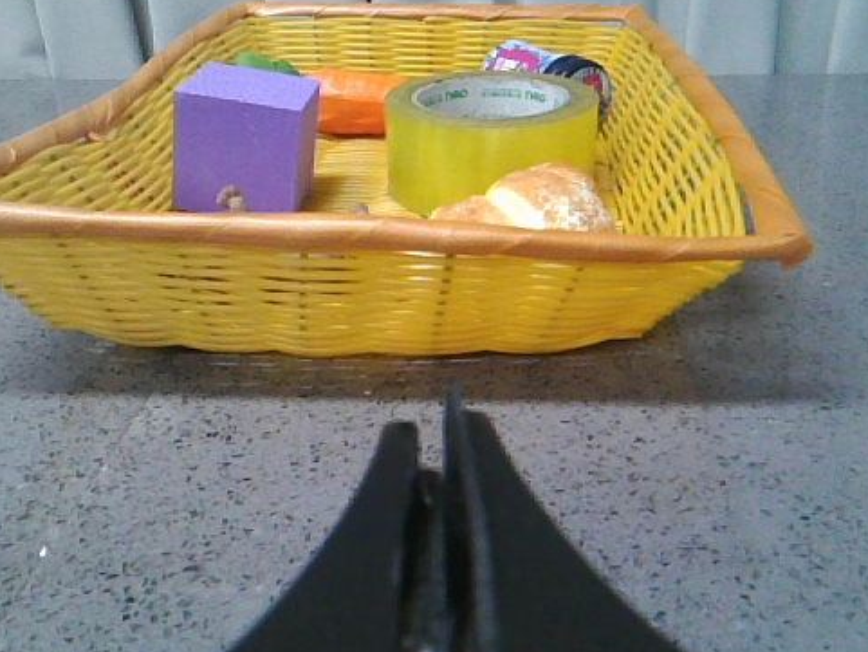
**Is the tool tip closer to the bread roll at <536, 201> or the purple block at <246, 134>? Tell me briefly.**
The bread roll, it's closer.

**is it lined up with the tape at <493, 134> within 0.83 inches or not
Return a boolean.**
False

**Report fingertip-to-yellow basket at <338, 288> range. Use inches. Tell me briefly.**
My estimate: 6.6 inches.

**Advance the TCP 29 inches along its approach direction: would it remain short of the tape at <493, 134>? Return a boolean.**
False

